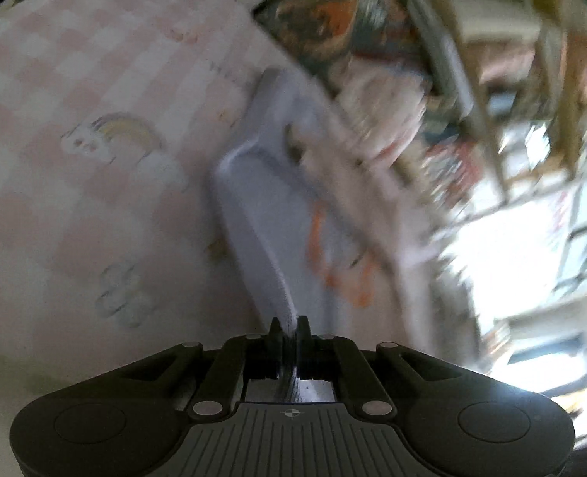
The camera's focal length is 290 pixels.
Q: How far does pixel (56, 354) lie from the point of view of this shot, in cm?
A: approx. 10.0 cm
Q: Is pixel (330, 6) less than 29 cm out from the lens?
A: nope
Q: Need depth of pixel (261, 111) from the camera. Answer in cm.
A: approx. 29.1 cm
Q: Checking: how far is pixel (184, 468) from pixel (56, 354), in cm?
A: approx. 11.9 cm
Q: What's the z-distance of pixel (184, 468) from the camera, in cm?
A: approx. 3.7 cm
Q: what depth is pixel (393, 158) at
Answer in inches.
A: approx. 23.5 in
